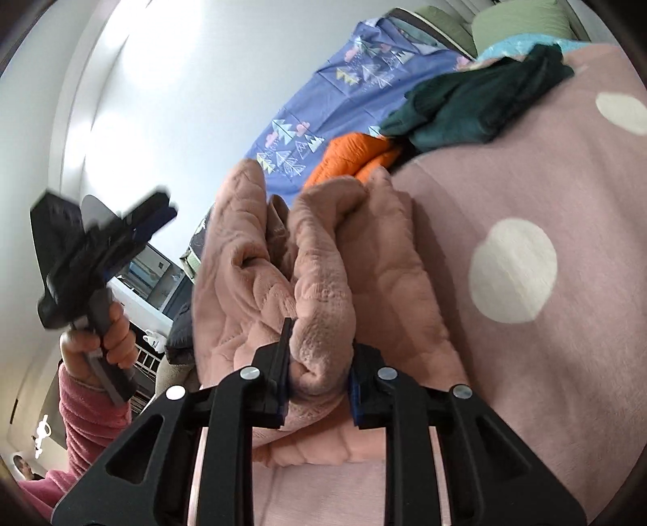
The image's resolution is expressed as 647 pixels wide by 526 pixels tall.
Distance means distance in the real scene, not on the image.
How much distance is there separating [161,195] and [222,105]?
1368 mm

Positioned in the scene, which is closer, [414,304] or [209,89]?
[414,304]

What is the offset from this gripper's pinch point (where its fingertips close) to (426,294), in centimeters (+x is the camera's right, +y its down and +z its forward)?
(6.2, -1.9, 1.2)

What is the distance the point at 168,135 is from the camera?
1269 mm

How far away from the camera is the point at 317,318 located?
9.3cm

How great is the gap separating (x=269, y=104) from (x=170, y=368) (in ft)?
4.223

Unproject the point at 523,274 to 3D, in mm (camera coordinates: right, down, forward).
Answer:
(125, 6, 117)

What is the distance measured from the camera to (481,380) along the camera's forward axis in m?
0.108

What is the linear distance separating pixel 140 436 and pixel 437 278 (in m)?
0.200

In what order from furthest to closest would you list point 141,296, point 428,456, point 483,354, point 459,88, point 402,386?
1. point 141,296
2. point 459,88
3. point 483,354
4. point 402,386
5. point 428,456

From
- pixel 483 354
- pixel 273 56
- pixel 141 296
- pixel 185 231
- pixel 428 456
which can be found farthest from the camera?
pixel 141 296

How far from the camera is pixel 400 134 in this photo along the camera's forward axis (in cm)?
40.1

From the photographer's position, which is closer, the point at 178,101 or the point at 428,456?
the point at 428,456

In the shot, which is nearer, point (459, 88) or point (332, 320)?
point (332, 320)

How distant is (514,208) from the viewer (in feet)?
0.459

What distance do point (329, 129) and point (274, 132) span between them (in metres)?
0.302

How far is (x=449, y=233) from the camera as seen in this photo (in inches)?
7.49

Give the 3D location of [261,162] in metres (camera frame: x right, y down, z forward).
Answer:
(-0.315, -0.536, 1.195)

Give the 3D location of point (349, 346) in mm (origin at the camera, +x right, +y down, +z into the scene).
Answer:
(11, 32, 92)

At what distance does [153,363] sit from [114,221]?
470.8cm

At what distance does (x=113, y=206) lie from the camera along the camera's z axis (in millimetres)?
1655

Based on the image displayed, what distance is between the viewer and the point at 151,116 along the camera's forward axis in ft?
3.877

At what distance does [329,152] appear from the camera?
0.455m

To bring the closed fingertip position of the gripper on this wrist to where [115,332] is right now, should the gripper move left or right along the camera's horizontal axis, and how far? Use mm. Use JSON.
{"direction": "left", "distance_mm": 205}

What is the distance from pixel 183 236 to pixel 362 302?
6.319 ft

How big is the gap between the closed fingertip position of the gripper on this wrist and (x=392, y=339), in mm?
39

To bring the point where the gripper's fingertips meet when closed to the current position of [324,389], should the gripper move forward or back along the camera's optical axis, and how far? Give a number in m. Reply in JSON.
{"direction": "back", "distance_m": 0.047}
